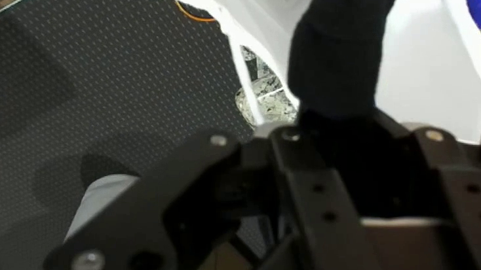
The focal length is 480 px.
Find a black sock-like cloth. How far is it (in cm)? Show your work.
Pixel: (340, 38)
Edges: (295, 28), (382, 45)
Size in the image = sqrt((382 - 295)^2 + (45 - 28)^2) = 89 px
Actual size: about 2.5 cm
Distance from the camera = focal length * actual size / size in the image = 480 * 2.5 / 89 = 13.5 cm
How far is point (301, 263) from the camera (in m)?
0.081
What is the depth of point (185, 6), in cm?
152.7
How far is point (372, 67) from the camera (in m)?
0.138
